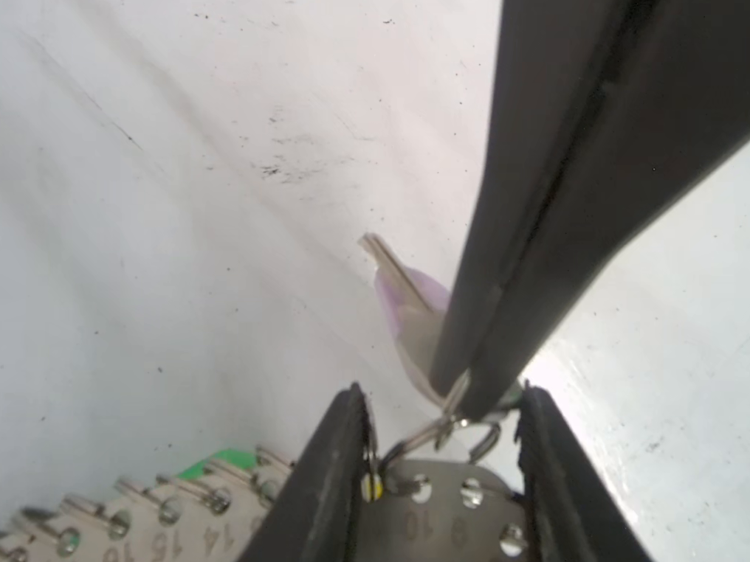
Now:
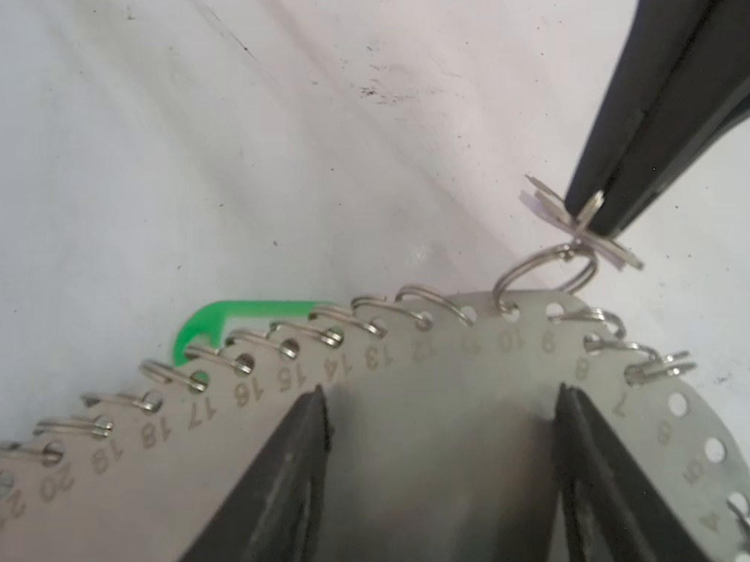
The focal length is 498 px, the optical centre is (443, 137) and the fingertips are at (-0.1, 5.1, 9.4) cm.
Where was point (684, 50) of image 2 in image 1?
[538, 218]
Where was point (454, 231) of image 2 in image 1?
[366, 322]
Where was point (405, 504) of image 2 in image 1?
out of view
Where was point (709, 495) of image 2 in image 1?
out of view
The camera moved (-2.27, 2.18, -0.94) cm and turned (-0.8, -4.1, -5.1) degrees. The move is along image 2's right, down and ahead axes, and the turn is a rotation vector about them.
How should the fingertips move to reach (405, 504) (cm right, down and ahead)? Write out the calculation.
Match in image 1: out of view, so can't triangulate
Depth ≈ 8.8 cm
Right of the camera ≈ -0.7 cm
Down from the camera ≈ 6.0 cm
From the fingertips = (right, down, depth) - fingertips = (-0.7, 6.0, 8.8) - (-0.1, 5.1, 9.4) = (-0.6, 0.9, -0.6) cm
Between the fingers? yes
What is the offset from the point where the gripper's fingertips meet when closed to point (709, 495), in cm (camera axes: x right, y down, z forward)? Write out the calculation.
Match in image 1: out of view, so can't triangulate
Depth ≈ 9.1 cm
Right of the camera ≈ 4.9 cm
Down from the camera ≈ 6.2 cm
From the fingertips = (right, down, depth) - fingertips = (4.9, 6.2, 9.1) - (-0.1, 5.1, 9.4) = (5.0, 1.1, -0.3) cm
Between the fingers? maybe
